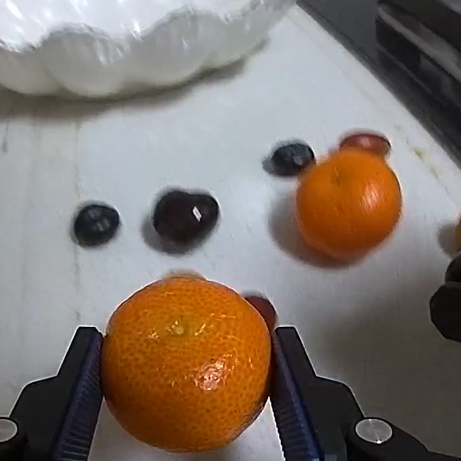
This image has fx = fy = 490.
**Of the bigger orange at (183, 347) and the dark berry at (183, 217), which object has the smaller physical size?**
dark berry

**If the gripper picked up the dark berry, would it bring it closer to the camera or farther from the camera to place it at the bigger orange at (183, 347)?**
closer

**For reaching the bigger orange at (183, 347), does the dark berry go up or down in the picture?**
down

